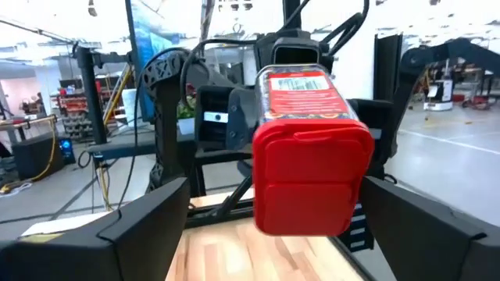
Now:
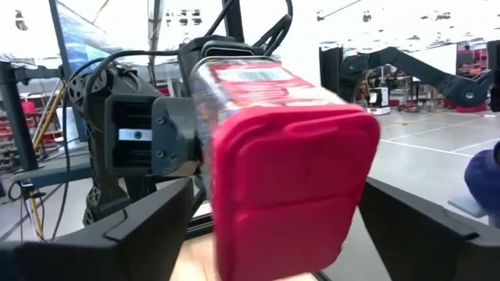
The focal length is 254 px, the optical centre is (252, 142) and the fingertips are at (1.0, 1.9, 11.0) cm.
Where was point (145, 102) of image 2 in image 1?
[224, 92]
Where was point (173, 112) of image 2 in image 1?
[243, 102]
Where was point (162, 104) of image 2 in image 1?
[236, 95]
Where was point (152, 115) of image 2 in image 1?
[229, 103]
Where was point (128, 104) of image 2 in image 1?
[212, 93]
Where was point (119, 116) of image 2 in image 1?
[205, 102]
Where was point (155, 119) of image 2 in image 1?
[231, 107]
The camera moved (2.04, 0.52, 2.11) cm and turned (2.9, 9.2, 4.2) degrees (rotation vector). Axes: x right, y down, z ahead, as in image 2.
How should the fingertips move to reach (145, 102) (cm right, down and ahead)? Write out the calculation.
Same point in image 1: (224, 92)
Lens distortion: small
Corrected for the turn = (224, 92) rotated by (-2.9, -9.2, -4.2) degrees = (179, 108)
Parallax in x = 179 - 145 = 34 px
Pixels from centre = 179 - 252 = -73 px
Depth = (focal length * move right - pixels from centre * move ahead) / parallax = (254 * 2.04 - (-73) * 2.11) / 34 = (518.16 - (-154.03)) / 34 = 672.19 / 34 = 19.8 cm
Right of the camera = (x - centre x) * depth / focal length = (145 - 252) * 19.8 / 254 = -8.3 cm
Down from the camera = (y - centre y) * depth / focal length = (102 - 142) * 19.8 / 254 = -3.1 cm
Offset = (right, down, depth) - fingertips = (-8.3, -3.1, 19.8) - (1.0, 1.9, 11.0) = (-9.3, -5.0, 8.8) cm
Would the fingertips close on that exact spot? no
